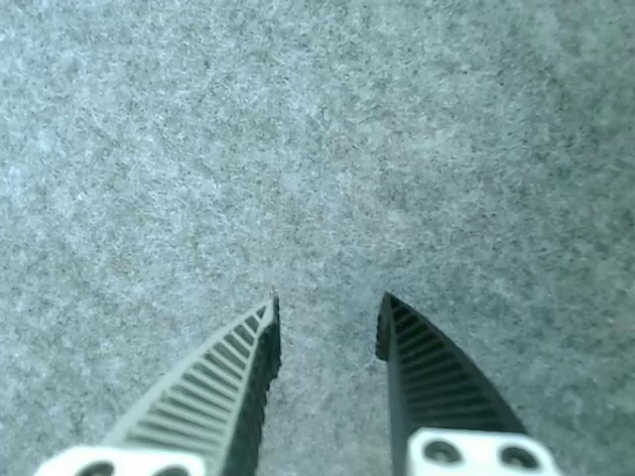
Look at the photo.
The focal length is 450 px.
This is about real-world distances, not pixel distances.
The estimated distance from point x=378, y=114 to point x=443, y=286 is 6.3 centimetres.
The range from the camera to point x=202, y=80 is 15.7 centimetres.
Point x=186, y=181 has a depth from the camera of 16.0 centimetres.
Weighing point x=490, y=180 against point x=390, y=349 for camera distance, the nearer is point x=390, y=349.
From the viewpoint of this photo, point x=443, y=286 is 15.4 centimetres away.
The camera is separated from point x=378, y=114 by 15.3 centimetres.
